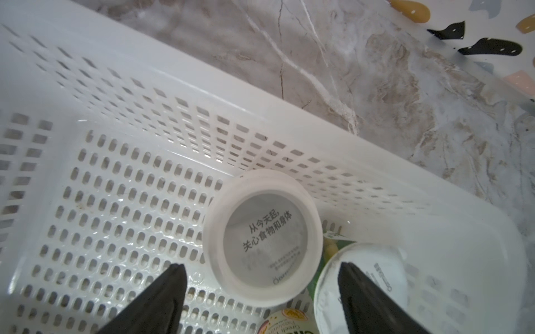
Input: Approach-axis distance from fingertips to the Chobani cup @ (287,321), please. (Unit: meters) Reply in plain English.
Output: For the fingertips to be even with the Chobani cup @ (287,321), the arm must advance 0.03 m.
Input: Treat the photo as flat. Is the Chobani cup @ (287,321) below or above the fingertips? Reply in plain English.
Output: The Chobani cup @ (287,321) appears below the fingertips in the photo.
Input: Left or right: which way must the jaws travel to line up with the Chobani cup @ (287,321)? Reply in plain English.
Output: With the gripper as reference, the Chobani cup @ (287,321) sits to the right.
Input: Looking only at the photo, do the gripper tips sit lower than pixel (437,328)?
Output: No.
